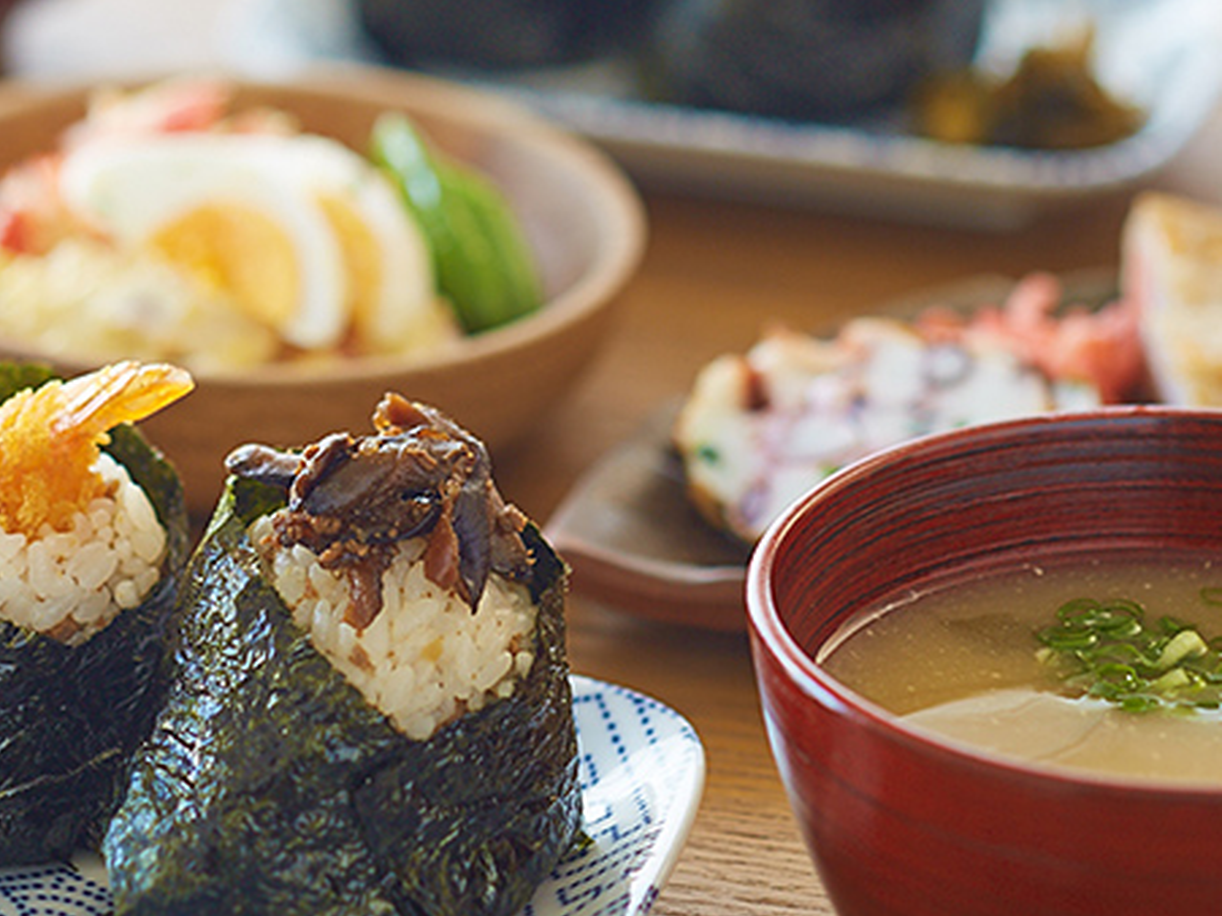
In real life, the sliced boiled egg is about 7 centimetres long.
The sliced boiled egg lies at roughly 62 centimetres from the camera.
